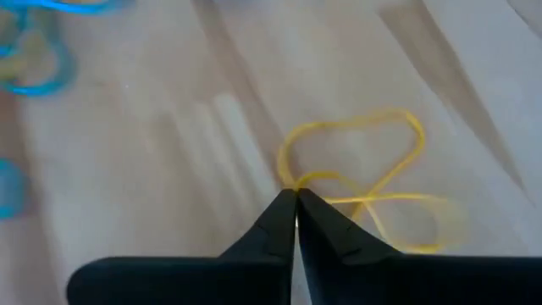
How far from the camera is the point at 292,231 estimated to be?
7.1 cm

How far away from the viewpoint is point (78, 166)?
0.112 metres

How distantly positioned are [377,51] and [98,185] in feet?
0.481

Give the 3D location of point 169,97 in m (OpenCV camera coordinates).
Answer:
(-0.047, -0.027, 0.126)

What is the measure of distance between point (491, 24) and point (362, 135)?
11.3 cm

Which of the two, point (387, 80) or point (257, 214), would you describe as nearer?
point (257, 214)

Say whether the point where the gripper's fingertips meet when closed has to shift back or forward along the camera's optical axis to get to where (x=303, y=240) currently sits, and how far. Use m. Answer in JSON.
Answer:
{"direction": "back", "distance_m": 0.020}

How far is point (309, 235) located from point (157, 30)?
12.4cm

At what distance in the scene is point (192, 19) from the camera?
0.461ft

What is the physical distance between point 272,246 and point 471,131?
125 millimetres

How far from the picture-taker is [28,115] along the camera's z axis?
117mm

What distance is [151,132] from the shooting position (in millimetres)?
120

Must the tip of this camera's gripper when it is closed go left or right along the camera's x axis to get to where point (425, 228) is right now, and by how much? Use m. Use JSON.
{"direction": "right", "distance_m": 0.055}

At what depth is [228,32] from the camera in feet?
0.459

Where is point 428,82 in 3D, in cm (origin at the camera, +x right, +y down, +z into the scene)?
(8.0, -3.7, 14.1)

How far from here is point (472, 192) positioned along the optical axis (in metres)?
0.124

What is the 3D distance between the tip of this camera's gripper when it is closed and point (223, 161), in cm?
3.7

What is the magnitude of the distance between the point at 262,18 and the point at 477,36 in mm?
122

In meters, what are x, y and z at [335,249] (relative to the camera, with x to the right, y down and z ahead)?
(0.014, 0.021, 0.062)

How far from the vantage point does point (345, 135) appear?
0.417 ft

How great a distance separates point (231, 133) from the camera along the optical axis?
0.403 feet

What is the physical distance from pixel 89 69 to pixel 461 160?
0.589ft

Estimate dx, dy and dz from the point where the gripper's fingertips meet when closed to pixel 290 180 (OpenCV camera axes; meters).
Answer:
(-0.002, -0.008, 0.009)

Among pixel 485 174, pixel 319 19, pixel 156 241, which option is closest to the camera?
pixel 156 241

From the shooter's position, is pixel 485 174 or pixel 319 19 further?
pixel 319 19

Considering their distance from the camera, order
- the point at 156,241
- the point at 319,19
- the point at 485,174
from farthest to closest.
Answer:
the point at 319,19
the point at 485,174
the point at 156,241

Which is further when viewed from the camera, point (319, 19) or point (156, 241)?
point (319, 19)
